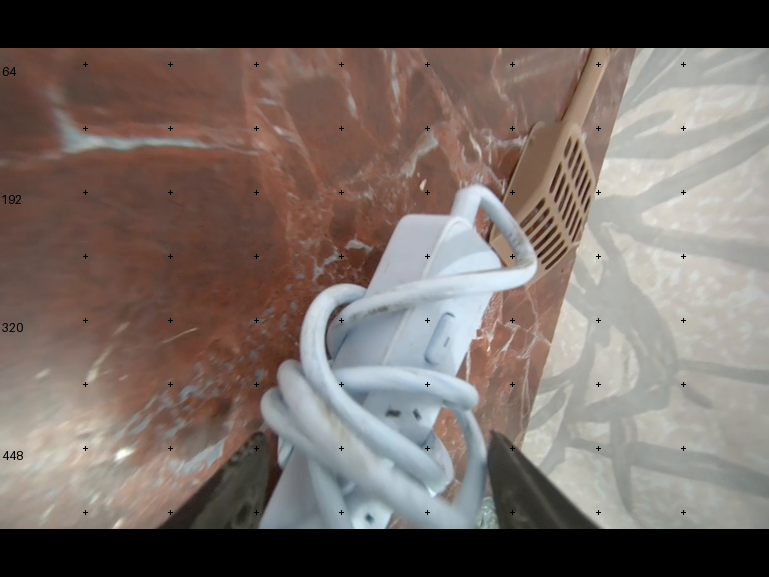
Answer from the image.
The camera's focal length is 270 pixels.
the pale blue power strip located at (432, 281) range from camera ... 85 mm
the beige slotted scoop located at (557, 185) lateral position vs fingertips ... Right 122 mm
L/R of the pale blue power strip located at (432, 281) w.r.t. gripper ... Right
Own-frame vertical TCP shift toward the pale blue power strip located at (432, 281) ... Up
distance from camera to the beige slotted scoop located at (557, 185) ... 184 mm
